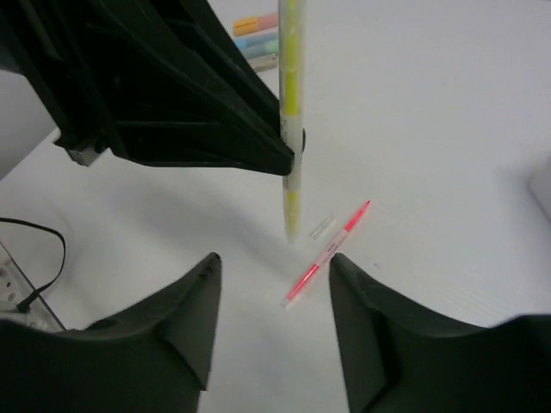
1. In 'the red pen at (337, 238) is ___ the camera than the yellow highlighter at (294, 103)', which phrase, closer to or farther from, would make the sentence wrong?
A: closer to
B: farther from
A
2. With pixel rows counted downward from the top edge, which has the larger row number, the yellow highlighter at (294, 103) or the red pen at (337, 238)?
A: the yellow highlighter
B: the red pen
B
3. If the camera faces along -z, as in OpenGL, which would have the smaller z coordinate, the yellow highlighter at (294, 103) or the red pen at (337, 238)?
A: the yellow highlighter
B: the red pen
B
